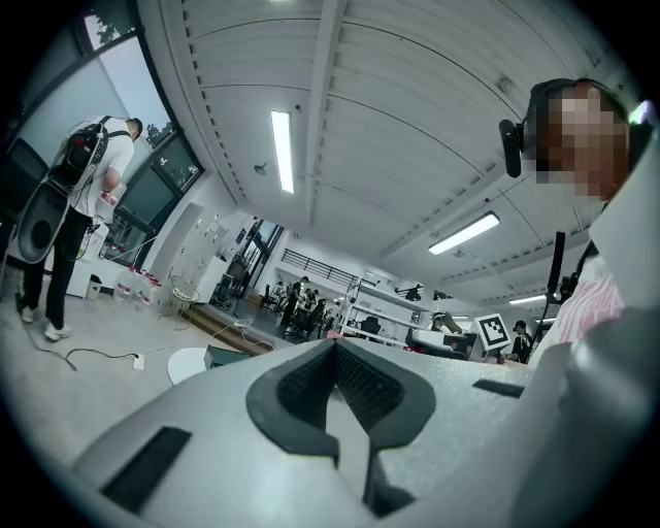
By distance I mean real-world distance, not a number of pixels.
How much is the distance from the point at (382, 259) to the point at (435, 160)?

Around 2676 mm, point to point.

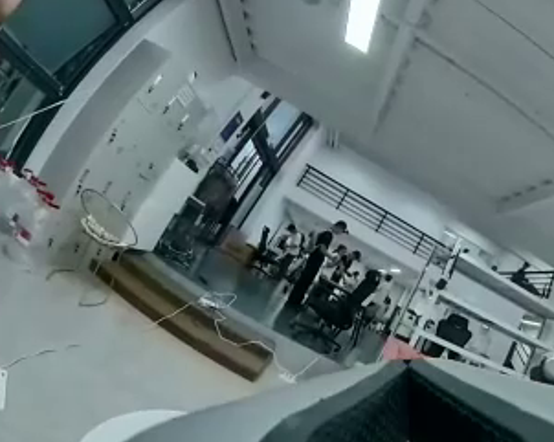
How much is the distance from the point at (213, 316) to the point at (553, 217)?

Around 4077 mm, point to point.

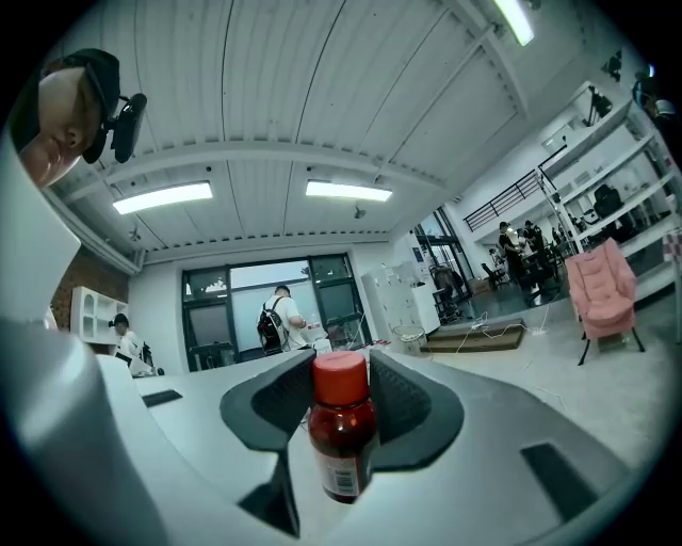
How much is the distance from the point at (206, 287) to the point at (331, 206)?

Around 2932 mm, point to point.

